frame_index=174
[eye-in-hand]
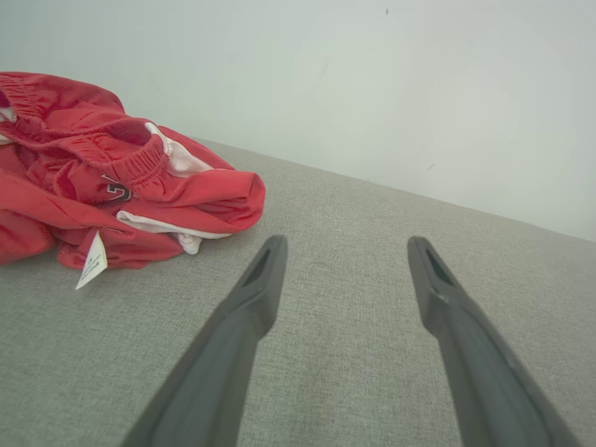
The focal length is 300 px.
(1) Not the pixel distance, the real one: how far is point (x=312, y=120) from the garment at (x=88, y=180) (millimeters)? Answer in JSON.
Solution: {"value_mm": 480}
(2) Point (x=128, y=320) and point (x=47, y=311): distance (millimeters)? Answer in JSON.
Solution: {"value_mm": 51}
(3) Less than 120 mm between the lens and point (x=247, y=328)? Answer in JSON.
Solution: {"value": true}
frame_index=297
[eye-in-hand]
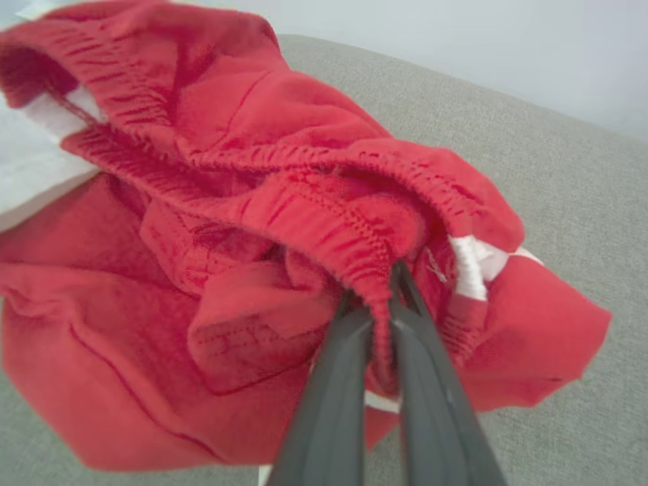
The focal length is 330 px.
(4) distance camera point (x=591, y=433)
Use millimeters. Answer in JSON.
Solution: {"value_mm": 123}
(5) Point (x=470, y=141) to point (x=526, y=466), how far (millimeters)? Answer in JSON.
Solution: {"value_mm": 190}
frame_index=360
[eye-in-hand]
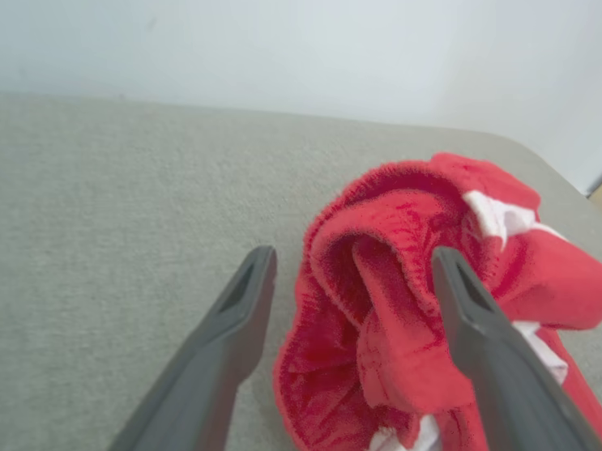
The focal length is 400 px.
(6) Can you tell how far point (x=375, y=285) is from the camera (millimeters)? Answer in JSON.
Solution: {"value_mm": 136}
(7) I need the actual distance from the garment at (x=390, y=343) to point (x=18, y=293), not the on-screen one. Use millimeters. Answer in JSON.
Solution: {"value_mm": 156}
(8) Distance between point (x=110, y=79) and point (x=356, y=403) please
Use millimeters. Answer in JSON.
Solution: {"value_mm": 465}
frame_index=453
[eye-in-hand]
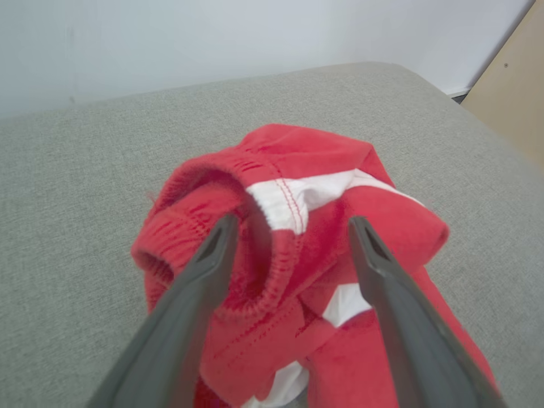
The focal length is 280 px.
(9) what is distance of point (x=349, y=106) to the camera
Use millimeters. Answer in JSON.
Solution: {"value_mm": 344}
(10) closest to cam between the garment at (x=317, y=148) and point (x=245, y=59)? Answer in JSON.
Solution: {"value": "garment at (x=317, y=148)"}
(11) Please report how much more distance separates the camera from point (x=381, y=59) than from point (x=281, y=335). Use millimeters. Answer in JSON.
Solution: {"value_mm": 594}
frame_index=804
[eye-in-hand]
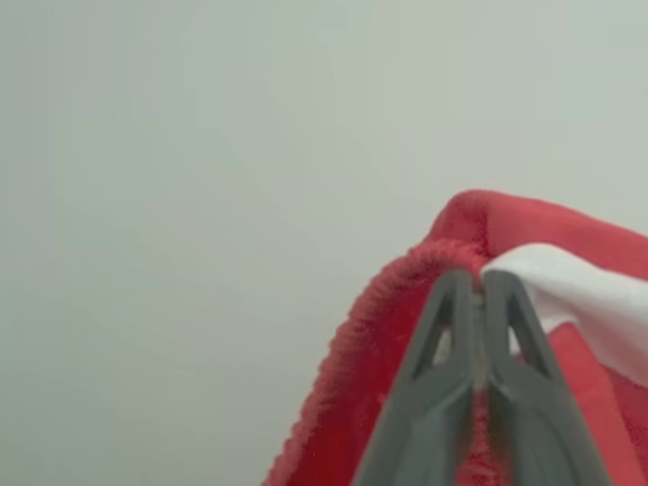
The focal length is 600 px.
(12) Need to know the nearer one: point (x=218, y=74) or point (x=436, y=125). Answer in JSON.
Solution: {"value": "point (x=218, y=74)"}
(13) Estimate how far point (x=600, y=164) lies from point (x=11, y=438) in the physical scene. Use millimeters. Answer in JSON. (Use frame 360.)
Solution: {"value_mm": 1346}
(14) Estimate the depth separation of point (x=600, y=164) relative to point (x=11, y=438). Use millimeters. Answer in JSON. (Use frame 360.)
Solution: {"value_mm": 910}
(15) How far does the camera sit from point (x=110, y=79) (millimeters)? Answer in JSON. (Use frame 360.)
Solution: {"value_mm": 478}
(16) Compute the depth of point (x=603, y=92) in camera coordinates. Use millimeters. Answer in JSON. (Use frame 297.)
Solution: {"value_mm": 378}
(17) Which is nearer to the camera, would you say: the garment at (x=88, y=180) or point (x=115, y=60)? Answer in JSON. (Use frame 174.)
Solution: {"value": "garment at (x=88, y=180)"}
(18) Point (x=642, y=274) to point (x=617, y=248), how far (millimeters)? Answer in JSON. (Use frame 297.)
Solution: {"value_mm": 20}
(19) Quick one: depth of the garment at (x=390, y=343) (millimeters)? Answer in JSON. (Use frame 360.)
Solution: {"value_mm": 127}
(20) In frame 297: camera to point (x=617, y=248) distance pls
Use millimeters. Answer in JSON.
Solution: {"value_mm": 170}
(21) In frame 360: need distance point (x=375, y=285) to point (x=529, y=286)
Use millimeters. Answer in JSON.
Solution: {"value_mm": 56}
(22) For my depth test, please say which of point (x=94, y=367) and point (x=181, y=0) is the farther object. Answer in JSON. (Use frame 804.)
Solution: {"value": "point (x=94, y=367)"}
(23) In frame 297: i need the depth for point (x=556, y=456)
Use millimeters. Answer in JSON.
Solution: {"value_mm": 120}
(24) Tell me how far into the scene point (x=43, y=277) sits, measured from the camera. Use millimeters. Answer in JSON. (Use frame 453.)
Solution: {"value_mm": 163}
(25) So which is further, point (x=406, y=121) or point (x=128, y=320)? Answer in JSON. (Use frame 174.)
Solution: {"value": "point (x=406, y=121)"}
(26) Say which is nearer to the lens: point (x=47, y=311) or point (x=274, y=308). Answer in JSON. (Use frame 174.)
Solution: {"value": "point (x=274, y=308)"}
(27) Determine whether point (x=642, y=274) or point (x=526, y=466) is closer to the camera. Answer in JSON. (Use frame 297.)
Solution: {"value": "point (x=526, y=466)"}
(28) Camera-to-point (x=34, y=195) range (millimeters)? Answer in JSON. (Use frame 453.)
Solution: {"value_mm": 199}
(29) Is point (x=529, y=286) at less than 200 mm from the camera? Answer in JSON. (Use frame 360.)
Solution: {"value": true}
